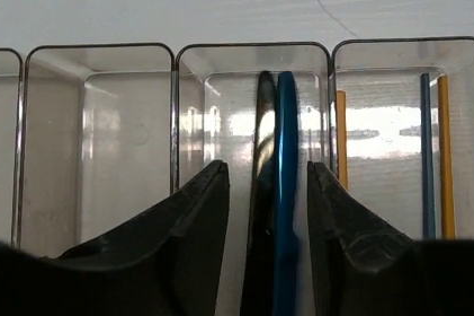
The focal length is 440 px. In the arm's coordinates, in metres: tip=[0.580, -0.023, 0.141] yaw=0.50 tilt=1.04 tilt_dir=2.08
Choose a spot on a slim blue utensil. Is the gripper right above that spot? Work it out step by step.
Slim blue utensil: pixel (287, 128)
Spot straight below the gripper: (276, 177)
Error right in the picture ≈ 0.005 m
Error up in the picture ≈ 0.027 m
Picture right, in the arm's axes = (cos(yaw), sin(yaw)) = (cos(0.50), sin(0.50)) = (0.878, 0.479)
Picture up, in the arm's axes = (-sin(yaw), cos(yaw)) = (-0.479, 0.878)
Move = error right · picture right + error up · picture up = 0.005 · (0.878, 0.479) + 0.027 · (-0.479, 0.878) = (-0.009, 0.026) m
Goal = tip + move = (0.580, -0.023) + (-0.009, 0.026) = (0.571, 0.003) m
Length of the move = √((-0.009)² + 0.026²) = 0.028 m
Lined up (within 0.02 m)? 0.028 ≥ 0.02, so no
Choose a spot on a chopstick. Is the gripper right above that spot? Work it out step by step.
Chopstick: pixel (443, 88)
Spot straight below the gripper: (276, 177)
Error right in the picture ≈ 0.102 m
Error up in the picture ≈ 0.056 m
Picture right, in the arm's axes = (cos(yaw), sin(yaw)) = (cos(0.50), sin(0.50)) = (0.878, 0.479)
Picture up, in the arm's axes = (-sin(yaw), cos(yaw)) = (-0.479, 0.878)
Move = error right · picture right + error up · picture up = 0.102 · (0.878, 0.479) + 0.056 · (-0.479, 0.878) = (0.063, 0.098) m
Goal = tip + move = (0.580, -0.023) + (0.063, 0.098) = (0.643, 0.075) m
Length of the move = √(0.063² + 0.098²) = 0.117 m
Lined up (within 0.02 m)? 0.117 ≥ 0.02, so no
